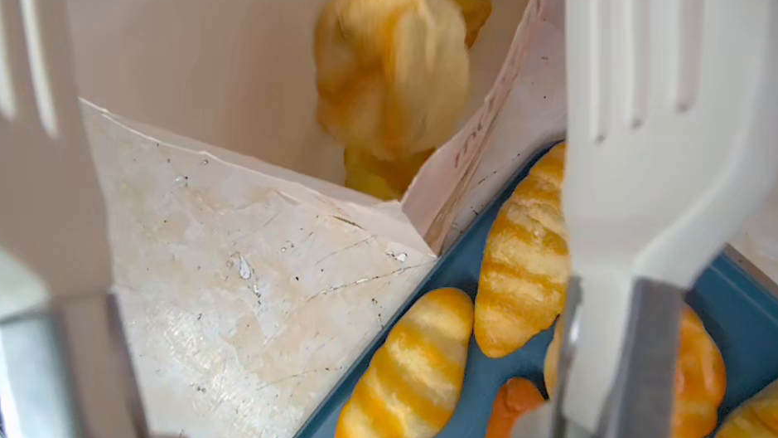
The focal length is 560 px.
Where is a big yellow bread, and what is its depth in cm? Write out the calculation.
Position in the image: (398, 407)
Opposite edges: (370, 362), (452, 411)
Size in pixels = sqrt((452 - 370)^2 + (411 - 362)^2) = 96 px
True size ≈ 5.9 cm
Depth = focal length * true size / size in pixels = 560 * 5.9 / 96 = 34.4 cm
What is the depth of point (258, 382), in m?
0.40
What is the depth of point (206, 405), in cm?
40.6
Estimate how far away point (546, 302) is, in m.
0.35
